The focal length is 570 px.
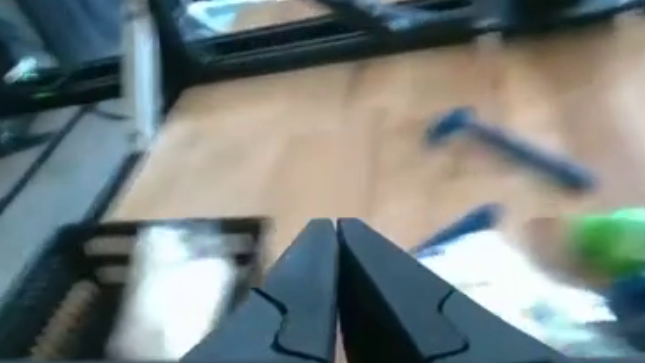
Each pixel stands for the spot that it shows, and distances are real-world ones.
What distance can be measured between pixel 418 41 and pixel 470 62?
58mm

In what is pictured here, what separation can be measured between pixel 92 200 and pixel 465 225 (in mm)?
305

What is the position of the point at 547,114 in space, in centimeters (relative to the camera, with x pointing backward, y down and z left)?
(-40.4, -4.7, -15.7)

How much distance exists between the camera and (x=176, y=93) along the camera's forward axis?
57.6cm

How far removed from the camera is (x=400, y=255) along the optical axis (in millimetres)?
89

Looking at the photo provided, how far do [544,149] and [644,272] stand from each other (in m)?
0.15

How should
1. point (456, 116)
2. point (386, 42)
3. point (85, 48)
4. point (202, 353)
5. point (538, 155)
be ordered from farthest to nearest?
point (85, 48) > point (386, 42) > point (456, 116) > point (538, 155) > point (202, 353)

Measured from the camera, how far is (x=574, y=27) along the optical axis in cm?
47.2

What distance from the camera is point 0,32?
61.0cm

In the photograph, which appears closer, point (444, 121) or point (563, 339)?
point (563, 339)

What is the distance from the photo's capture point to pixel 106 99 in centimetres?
62.4

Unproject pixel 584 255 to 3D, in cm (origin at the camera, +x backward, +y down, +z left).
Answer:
(-29.9, 3.7, -13.2)

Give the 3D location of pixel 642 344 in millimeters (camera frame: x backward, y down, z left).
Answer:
(-228, 62, -122)

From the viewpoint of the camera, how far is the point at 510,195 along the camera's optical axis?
0.36m

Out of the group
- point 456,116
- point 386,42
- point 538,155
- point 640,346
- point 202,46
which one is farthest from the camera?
point 202,46

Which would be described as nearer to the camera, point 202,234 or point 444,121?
point 202,234

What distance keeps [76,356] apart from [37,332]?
0.091ft

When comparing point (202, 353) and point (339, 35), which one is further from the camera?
point (339, 35)

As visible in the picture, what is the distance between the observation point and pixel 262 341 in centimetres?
6.2

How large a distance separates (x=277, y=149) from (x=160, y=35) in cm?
19.3

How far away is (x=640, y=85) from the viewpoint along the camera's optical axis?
0.40 metres

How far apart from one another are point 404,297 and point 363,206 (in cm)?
31.0

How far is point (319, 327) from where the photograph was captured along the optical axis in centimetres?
6.6
